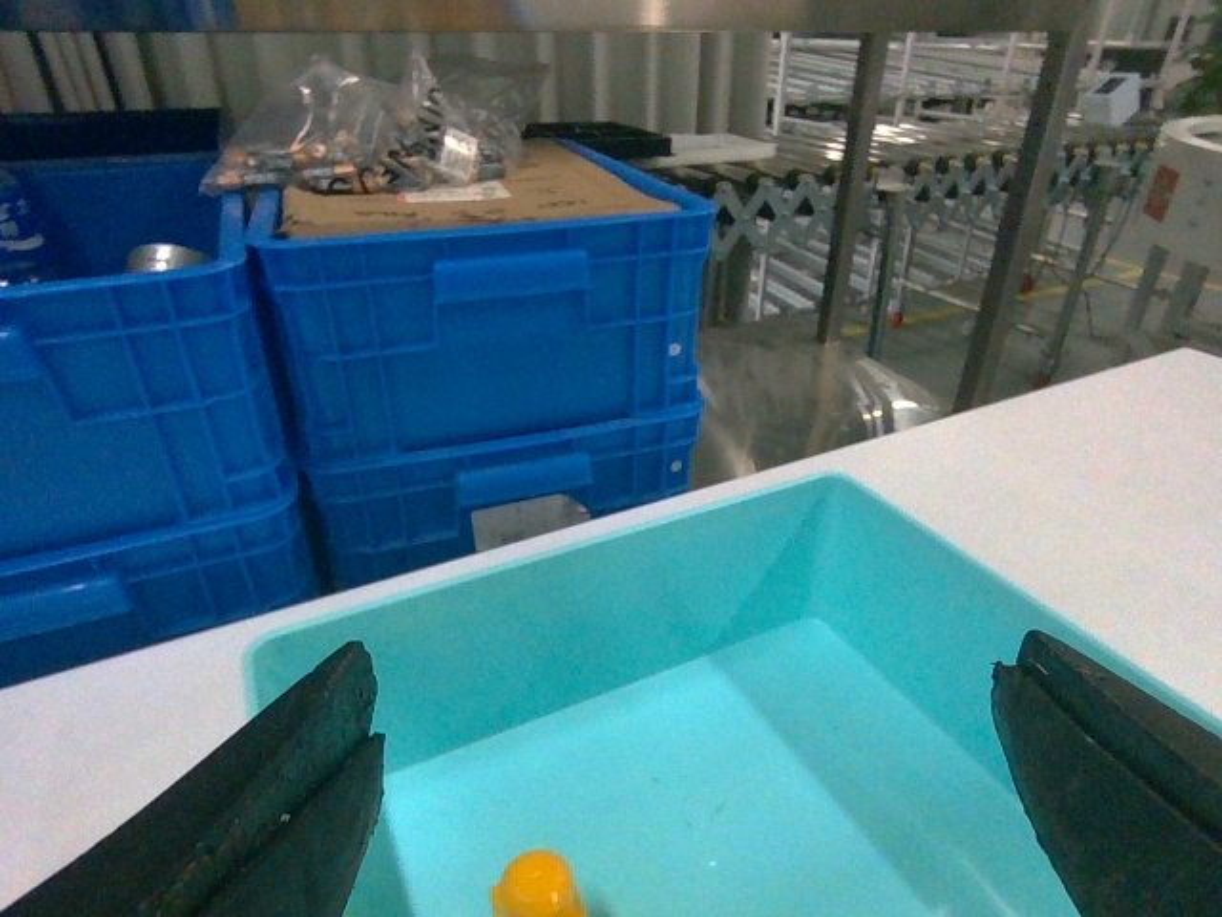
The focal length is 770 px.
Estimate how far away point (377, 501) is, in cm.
56.9
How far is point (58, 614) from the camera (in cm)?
45.9
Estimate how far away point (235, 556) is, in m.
0.50
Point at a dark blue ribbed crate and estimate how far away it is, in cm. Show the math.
Position in the image: (430, 339)
Endpoints: (279, 331), (700, 272)
Span in pixels = sqrt((700 - 279)**2 + (331 - 272)**2) = 425 px
Actual span ~ 30.3 cm
Distance from the camera = focal length * actual span / span in pixels = 770 * 30.3 / 425 = 54.9 cm
